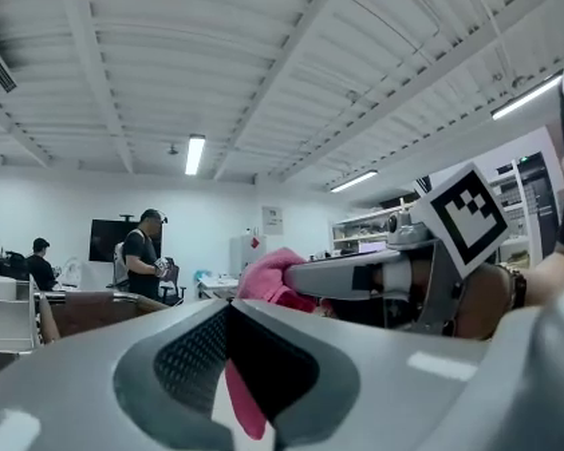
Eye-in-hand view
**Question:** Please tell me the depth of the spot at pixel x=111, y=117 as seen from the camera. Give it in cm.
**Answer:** approximately 180.6 cm

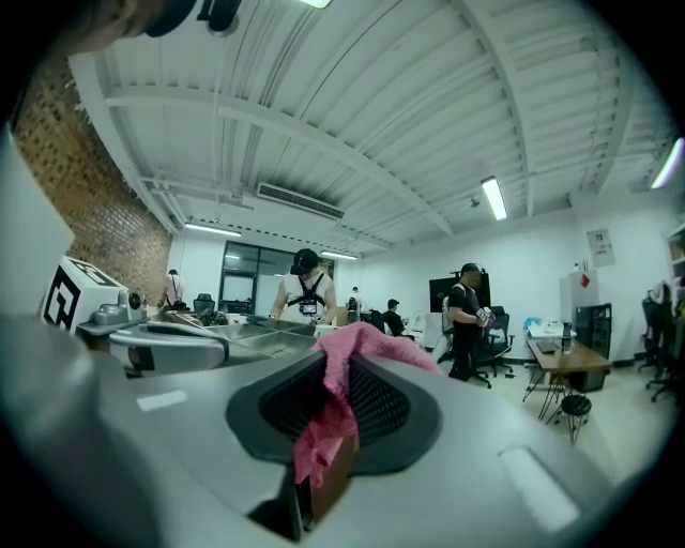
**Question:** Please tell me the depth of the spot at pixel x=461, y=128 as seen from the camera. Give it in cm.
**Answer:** approximately 142.7 cm

